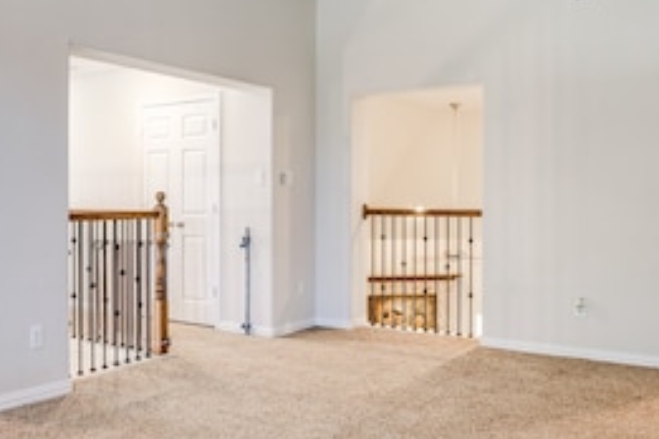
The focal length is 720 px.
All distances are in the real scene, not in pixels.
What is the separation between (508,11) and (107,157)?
4.40 m

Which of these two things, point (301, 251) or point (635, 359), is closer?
point (635, 359)

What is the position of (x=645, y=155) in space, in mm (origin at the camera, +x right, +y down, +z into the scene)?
(2194, -457, 5320)

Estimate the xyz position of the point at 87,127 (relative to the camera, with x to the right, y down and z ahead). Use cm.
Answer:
(-275, -104, 789)

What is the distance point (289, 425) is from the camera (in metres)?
3.76

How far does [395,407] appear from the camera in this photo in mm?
4130

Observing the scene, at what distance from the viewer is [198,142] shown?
689cm

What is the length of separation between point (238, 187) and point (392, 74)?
168cm

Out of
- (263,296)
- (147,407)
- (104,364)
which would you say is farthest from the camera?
(263,296)

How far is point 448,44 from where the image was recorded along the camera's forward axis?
599cm

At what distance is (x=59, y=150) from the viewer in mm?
4156

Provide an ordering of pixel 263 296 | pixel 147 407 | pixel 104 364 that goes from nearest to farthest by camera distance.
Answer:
pixel 147 407 < pixel 104 364 < pixel 263 296

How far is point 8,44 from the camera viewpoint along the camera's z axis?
386cm

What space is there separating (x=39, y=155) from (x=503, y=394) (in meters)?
3.09

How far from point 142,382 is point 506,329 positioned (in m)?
2.85

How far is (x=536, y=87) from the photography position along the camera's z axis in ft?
18.6

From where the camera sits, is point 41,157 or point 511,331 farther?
point 511,331

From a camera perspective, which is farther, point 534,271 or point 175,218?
point 175,218

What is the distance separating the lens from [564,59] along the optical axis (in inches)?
219

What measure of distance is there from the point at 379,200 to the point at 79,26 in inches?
195

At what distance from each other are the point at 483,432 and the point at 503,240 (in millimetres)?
2359

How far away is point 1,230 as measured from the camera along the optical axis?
12.6 ft

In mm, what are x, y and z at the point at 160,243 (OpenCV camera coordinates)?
(-1321, 184, 5462)
